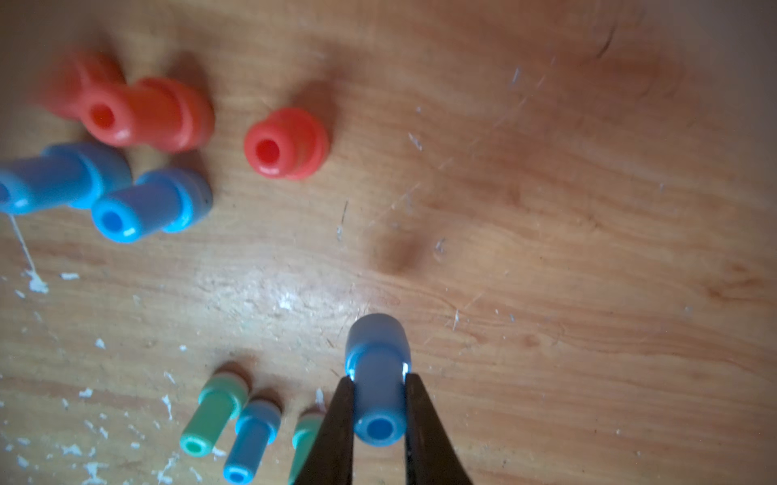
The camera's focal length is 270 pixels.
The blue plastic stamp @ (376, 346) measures 18 mm across.
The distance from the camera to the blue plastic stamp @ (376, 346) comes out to 100 mm.
